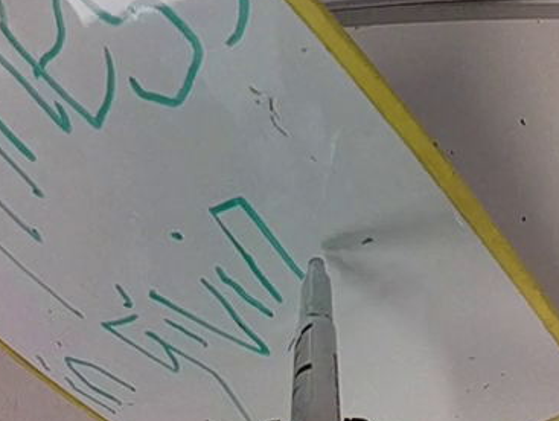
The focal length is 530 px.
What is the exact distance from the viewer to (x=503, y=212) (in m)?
0.299

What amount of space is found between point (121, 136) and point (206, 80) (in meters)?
0.033

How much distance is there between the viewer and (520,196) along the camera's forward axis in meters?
0.298

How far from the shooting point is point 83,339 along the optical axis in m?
0.208

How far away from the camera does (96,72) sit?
140 millimetres

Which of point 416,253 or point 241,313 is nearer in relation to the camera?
point 416,253

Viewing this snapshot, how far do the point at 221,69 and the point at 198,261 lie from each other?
0.068 metres

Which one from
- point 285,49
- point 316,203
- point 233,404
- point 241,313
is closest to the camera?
point 285,49

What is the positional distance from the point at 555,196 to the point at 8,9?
0.961ft

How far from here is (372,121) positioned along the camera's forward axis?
0.136 meters

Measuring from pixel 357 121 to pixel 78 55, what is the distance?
81 mm

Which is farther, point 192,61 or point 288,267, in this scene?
point 288,267

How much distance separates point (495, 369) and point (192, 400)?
0.128m

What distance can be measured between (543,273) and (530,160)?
0.251 ft

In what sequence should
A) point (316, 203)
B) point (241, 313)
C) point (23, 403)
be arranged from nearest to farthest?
point (316, 203)
point (241, 313)
point (23, 403)

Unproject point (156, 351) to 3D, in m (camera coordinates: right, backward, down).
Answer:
(-0.050, -0.204, 0.057)

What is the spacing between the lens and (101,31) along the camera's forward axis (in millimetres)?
132

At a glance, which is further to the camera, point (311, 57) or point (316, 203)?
point (316, 203)

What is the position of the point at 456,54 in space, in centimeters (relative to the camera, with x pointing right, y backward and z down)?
(13.6, -37.6, -12.0)

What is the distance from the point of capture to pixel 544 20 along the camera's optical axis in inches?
13.62

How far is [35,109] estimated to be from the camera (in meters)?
0.149

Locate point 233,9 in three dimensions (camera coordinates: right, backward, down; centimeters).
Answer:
(-1.2, -12.5, -5.0)

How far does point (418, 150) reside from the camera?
13.9cm
